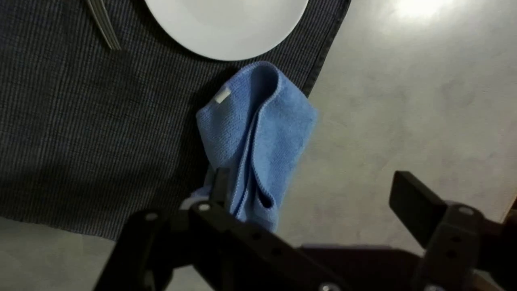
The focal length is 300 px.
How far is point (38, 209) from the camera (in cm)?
27.1
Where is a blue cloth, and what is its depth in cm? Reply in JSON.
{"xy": [255, 126], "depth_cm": 24.7}
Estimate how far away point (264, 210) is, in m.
0.247
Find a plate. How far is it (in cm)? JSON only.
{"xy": [228, 29], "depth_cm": 24.7}
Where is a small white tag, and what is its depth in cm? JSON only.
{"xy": [225, 93], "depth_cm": 23.9}
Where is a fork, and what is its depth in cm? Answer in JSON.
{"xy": [103, 16], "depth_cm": 22.9}
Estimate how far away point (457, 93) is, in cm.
32.6
